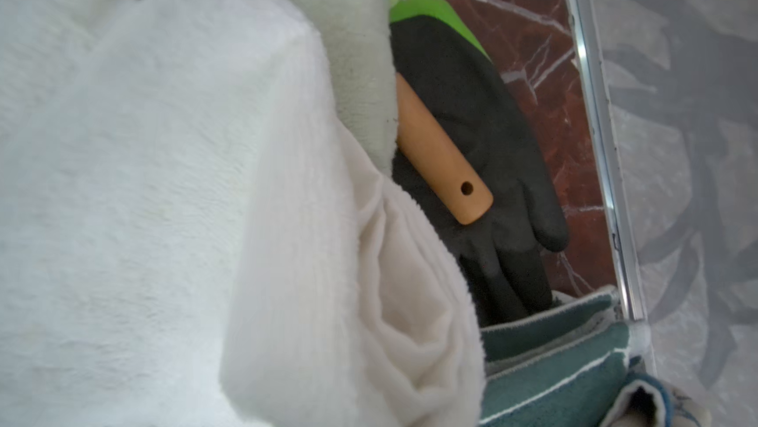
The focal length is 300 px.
Prompt: Which sits nearest the claw tips: the wooden handle at (439, 150) or the black glove at (482, 141)?
Response: The nearer one: the wooden handle.

